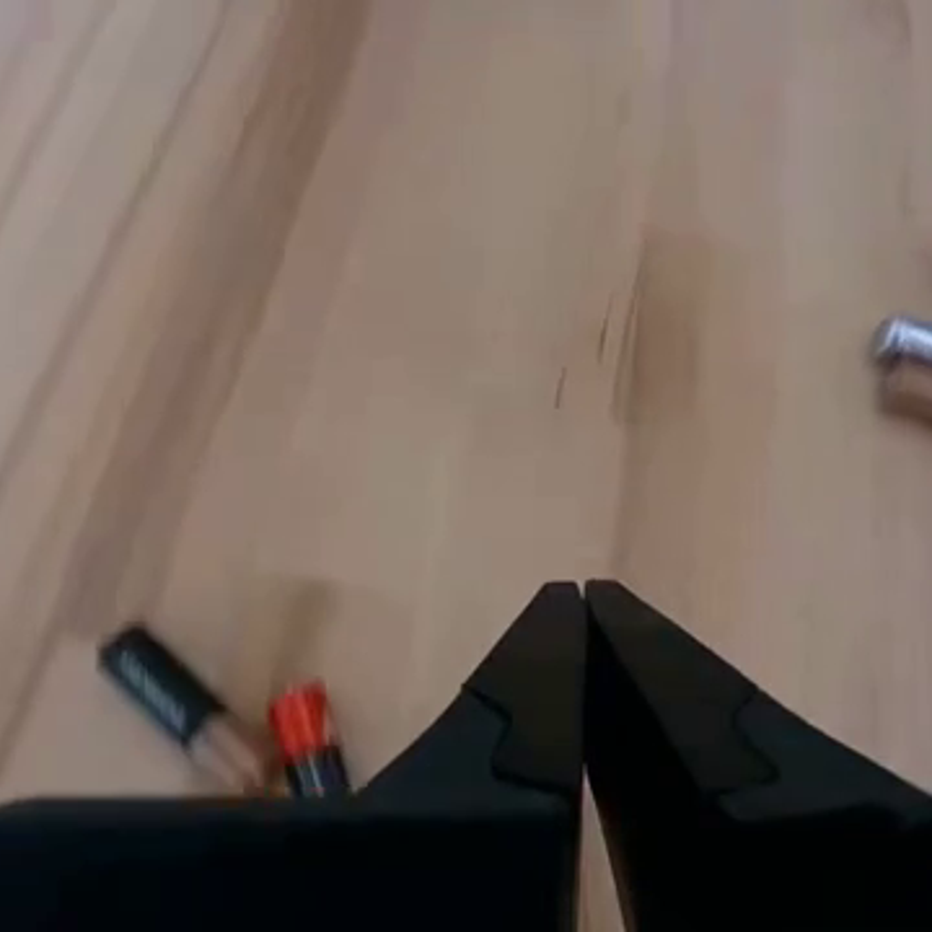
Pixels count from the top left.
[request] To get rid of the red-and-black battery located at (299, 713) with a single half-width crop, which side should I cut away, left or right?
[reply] Left
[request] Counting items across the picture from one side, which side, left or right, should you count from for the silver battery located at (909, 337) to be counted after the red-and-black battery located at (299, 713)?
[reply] Left
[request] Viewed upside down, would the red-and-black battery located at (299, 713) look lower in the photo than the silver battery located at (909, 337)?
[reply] No
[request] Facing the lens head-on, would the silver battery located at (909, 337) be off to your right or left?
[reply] Left
